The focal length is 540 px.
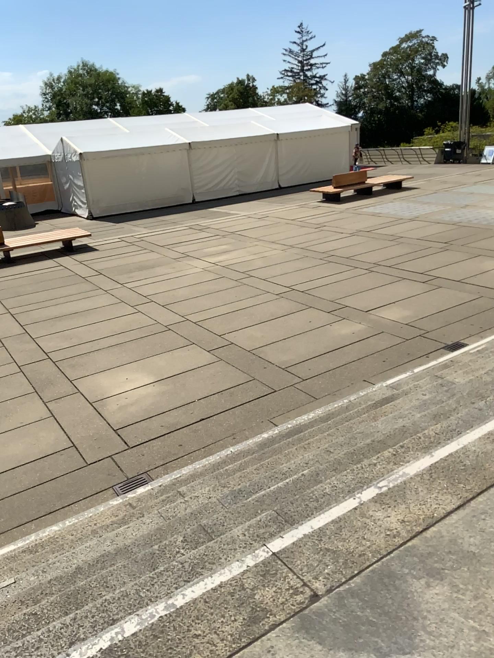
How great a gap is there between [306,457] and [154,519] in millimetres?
1010

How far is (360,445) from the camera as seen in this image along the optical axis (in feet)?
11.1

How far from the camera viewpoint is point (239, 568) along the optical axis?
2021mm

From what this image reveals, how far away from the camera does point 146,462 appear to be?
4.88 m

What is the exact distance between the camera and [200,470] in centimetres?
421

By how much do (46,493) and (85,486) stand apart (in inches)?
12.1

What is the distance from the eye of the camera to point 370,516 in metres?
2.24

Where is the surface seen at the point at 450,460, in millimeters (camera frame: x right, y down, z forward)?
(959, 649, 2555)

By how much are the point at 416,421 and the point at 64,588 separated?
222 centimetres

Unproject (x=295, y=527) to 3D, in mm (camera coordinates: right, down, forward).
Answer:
(208, 856, 2270)

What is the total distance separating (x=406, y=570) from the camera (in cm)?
194

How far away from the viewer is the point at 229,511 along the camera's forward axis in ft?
9.10

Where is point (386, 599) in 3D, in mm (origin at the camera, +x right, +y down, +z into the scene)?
(473, 936, 1838)

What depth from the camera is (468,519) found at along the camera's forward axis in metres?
2.15

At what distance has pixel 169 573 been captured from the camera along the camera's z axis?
225 cm
